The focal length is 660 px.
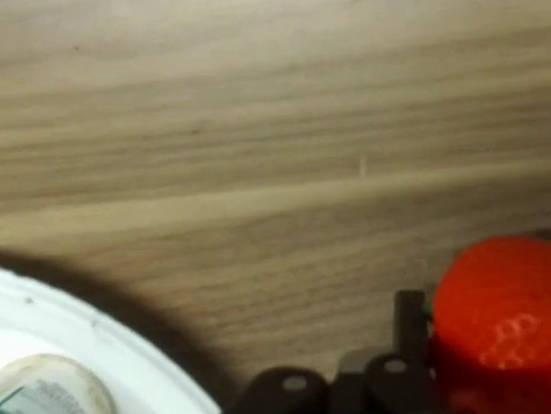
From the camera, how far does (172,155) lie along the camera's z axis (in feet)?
0.635

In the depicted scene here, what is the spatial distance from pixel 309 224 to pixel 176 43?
0.194 feet

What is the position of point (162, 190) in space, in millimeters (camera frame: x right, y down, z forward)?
(-31, -5, 198)

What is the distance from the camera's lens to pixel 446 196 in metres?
0.170

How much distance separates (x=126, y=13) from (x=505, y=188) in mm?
110

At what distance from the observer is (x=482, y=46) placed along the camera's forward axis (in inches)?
6.21

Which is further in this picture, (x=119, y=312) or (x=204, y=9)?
(x=119, y=312)

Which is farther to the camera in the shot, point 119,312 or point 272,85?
point 119,312

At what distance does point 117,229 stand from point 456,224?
0.100 metres

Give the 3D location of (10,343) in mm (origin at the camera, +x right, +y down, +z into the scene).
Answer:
(-82, 44, 225)

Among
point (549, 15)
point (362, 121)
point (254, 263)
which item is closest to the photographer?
point (549, 15)

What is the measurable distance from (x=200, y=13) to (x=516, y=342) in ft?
0.379

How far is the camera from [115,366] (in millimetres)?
195

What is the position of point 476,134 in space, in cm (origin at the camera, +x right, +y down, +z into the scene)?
(5.1, -1.9, 16.3)

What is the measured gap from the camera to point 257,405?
112mm

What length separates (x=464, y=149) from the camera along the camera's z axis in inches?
6.51

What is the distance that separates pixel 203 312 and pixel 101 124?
6.1 cm

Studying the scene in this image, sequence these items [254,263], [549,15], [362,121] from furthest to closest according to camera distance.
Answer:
[254,263], [362,121], [549,15]

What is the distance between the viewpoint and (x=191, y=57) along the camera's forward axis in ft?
0.603

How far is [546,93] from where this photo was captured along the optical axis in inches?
6.10

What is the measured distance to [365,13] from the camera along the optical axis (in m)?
0.166

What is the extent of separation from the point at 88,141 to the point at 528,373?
0.138 metres
